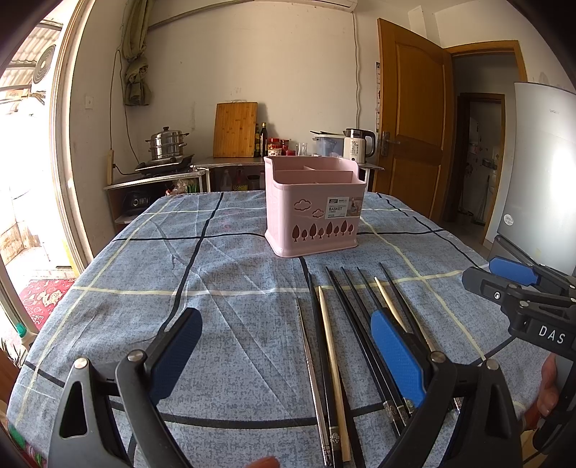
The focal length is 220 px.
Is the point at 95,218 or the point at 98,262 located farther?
the point at 95,218

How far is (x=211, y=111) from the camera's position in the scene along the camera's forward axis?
136.6cm

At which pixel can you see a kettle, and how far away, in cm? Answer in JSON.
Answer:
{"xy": [356, 144], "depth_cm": 119.7}

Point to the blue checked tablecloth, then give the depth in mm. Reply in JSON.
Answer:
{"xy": [230, 273], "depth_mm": 280}

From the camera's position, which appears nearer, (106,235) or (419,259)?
(419,259)

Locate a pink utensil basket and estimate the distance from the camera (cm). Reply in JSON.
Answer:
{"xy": [313, 208], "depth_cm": 30.9}

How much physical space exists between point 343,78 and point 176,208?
5.472ft

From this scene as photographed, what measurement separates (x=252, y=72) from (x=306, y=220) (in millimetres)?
1605

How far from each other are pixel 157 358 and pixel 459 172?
3.58 meters

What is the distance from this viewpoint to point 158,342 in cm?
7.0

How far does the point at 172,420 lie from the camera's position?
0.11 metres

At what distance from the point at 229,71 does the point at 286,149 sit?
785 mm

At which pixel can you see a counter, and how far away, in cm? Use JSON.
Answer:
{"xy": [216, 162], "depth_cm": 126.9}

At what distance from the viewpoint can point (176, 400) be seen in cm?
12.7

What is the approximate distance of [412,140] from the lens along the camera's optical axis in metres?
1.29

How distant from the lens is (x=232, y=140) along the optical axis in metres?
1.44

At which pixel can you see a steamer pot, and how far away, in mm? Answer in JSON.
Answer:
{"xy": [167, 144], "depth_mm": 1151}

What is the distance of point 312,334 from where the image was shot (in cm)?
20.2

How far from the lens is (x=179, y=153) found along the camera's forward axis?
122.9 centimetres

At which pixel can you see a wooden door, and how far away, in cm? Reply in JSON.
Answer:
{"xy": [410, 122], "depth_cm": 122.5}

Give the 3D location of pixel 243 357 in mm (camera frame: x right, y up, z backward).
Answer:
(-36, -96, -175)

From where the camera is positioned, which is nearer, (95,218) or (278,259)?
(278,259)

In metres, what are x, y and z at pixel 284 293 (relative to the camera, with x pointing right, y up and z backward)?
(0.000, -0.053, -0.252)
